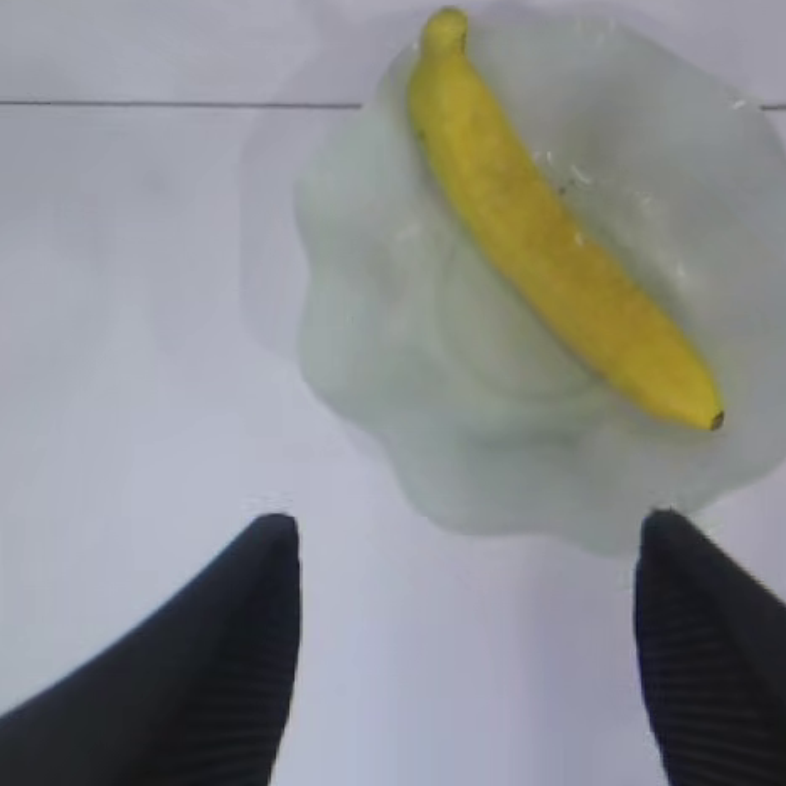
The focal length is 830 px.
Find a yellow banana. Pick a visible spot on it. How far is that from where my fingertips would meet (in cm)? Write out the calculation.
Where the fingertips would meet: pixel (470, 572), depth ≈ 12.0 cm
Yellow banana: pixel (556, 246), depth ≈ 33.9 cm
Ahead = object depth - fingertip depth = 33.9 - 12.0 = 21.9 cm
Right of the fingertips ≈ 3.9 cm
Down from the fingertips ≈ -7.6 cm
Distance = √(ahead² + right² + down²) = √(21.9² + 3.9² + (-7.6)²) = 23.5 cm
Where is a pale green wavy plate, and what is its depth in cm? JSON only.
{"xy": [371, 366], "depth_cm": 34.9}
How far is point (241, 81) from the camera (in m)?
0.359
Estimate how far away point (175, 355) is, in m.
0.342
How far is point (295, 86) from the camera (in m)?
0.361
